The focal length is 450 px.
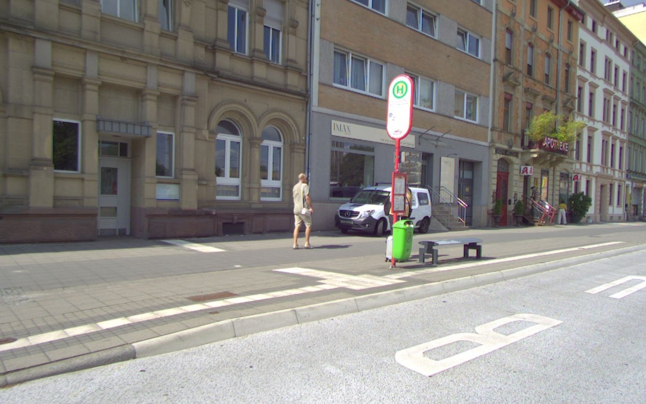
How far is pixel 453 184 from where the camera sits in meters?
23.1

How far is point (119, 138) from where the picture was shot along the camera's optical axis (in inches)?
494

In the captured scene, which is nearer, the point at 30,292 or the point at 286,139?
the point at 30,292

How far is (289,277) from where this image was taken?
7218 millimetres

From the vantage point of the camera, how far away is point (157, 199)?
1226 cm

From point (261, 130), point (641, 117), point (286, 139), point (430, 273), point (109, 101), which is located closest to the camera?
point (430, 273)

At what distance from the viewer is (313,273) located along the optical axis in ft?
24.9

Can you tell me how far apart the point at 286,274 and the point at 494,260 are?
484cm

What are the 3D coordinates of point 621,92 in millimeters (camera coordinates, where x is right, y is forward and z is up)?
(27043, 41997, 9526)

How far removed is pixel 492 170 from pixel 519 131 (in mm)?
3540

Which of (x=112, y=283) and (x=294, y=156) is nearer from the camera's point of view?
(x=112, y=283)

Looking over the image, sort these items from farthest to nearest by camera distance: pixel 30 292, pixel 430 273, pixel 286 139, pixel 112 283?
pixel 286 139 > pixel 430 273 > pixel 112 283 > pixel 30 292

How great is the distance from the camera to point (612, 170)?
4051cm

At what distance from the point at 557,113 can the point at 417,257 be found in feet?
71.2

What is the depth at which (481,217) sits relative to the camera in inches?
1031

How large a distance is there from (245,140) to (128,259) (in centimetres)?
714

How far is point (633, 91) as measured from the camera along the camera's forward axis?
145ft

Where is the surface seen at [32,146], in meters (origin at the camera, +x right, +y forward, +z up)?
(-6.84, 10.24, 1.26)

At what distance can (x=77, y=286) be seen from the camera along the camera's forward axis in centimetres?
641

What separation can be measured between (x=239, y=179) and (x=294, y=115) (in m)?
3.10

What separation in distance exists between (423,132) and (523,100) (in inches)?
419

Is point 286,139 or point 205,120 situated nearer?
point 205,120

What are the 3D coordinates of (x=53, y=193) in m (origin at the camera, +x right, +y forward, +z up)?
(-6.52, 10.53, 0.20)
